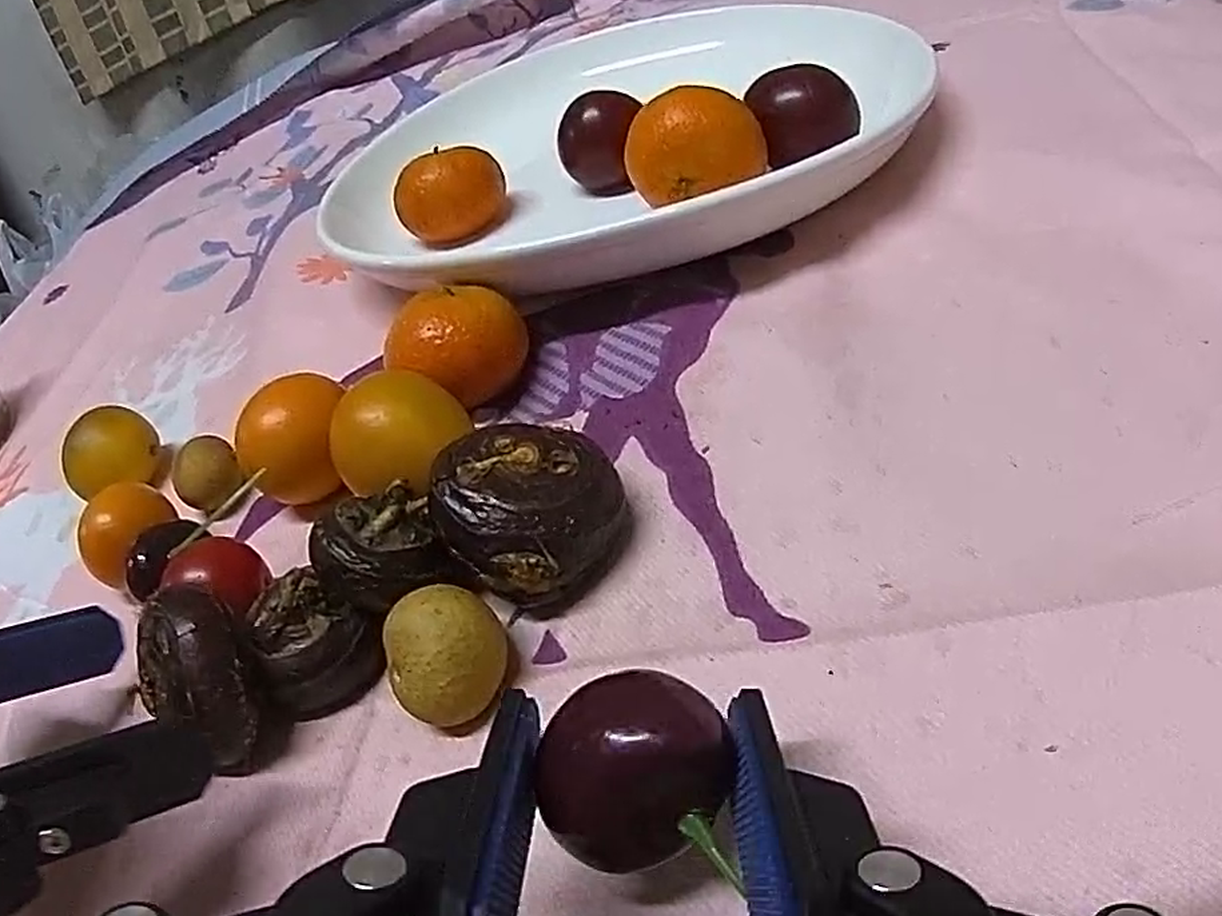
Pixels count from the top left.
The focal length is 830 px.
Would the pink deer-print cloth at 1098,401 have to move rightward in the picture to reach its centre?
No.

To move the dark wrinkled fruit at 199,674 closer to the middle of the picture, which way would it have to go, right or left?
Right.

To push the pink deer-print cloth at 1098,401 off the farther of the photo's left and right edges, which side of it do I poke, right or left?
Right.

